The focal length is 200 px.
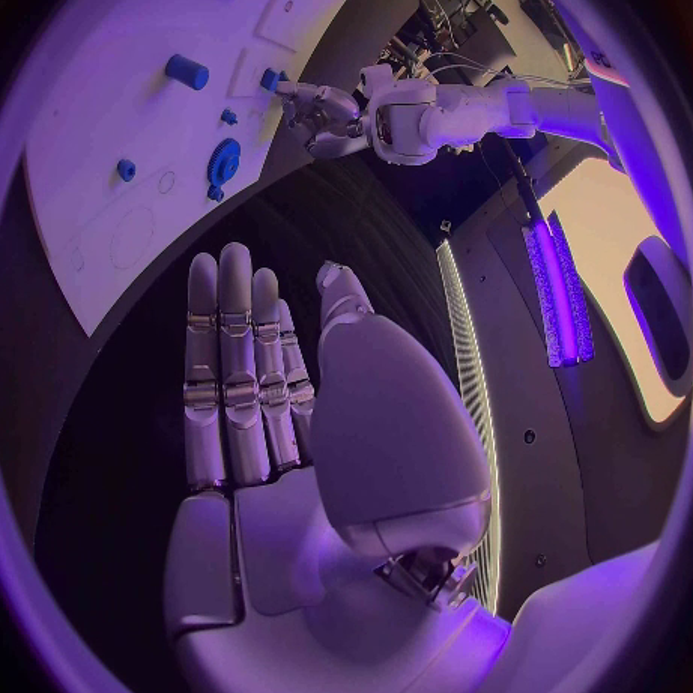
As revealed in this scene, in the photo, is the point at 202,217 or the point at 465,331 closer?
the point at 202,217

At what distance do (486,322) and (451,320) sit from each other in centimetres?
48.0

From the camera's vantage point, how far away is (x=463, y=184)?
2.419m

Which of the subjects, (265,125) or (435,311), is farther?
(435,311)

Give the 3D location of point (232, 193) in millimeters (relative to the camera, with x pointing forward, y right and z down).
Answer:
(301, -212, -232)

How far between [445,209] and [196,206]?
3.449 metres

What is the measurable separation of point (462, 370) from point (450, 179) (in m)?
2.264

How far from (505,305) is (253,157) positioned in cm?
231.5

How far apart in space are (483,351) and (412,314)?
90.3 cm

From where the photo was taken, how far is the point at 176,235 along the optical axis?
0.210 meters

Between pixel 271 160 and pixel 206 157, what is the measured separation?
24.6 centimetres

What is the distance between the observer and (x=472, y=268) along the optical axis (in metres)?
2.298

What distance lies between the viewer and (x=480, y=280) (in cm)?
212.4

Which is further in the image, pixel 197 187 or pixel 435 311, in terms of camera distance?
pixel 435 311

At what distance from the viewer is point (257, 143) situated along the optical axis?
26.5 centimetres

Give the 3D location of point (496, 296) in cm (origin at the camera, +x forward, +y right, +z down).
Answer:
(184.4, 164.8, -43.0)

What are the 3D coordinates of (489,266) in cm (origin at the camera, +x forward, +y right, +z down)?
(206.6, 176.1, -77.7)

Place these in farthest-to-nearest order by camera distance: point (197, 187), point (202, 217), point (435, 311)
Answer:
1. point (435, 311)
2. point (202, 217)
3. point (197, 187)

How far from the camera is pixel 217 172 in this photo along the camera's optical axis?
0.669ft

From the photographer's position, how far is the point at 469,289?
87.67 inches

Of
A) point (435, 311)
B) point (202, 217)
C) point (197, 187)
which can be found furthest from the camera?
point (435, 311)

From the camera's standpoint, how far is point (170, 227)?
189 mm

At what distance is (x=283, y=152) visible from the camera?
0.403m
